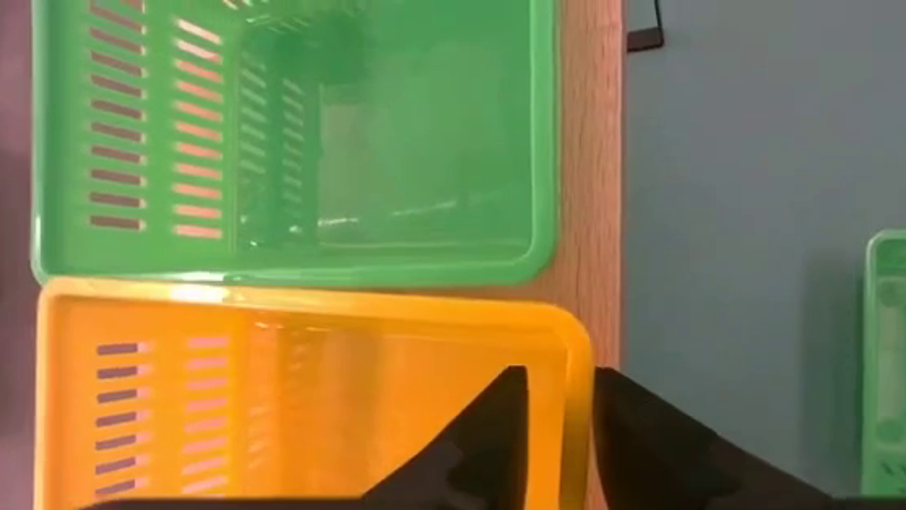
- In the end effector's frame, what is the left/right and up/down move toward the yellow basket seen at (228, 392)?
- That's 12.2 centimetres left and 5.0 centimetres down.
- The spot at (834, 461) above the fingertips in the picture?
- No.
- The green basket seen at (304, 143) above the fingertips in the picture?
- Yes.
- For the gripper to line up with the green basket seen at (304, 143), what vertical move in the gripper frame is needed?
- Target offset 4.1 centimetres up.
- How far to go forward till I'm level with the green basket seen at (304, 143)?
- About 13.2 centimetres.
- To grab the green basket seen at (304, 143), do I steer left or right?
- Left, no doubt.
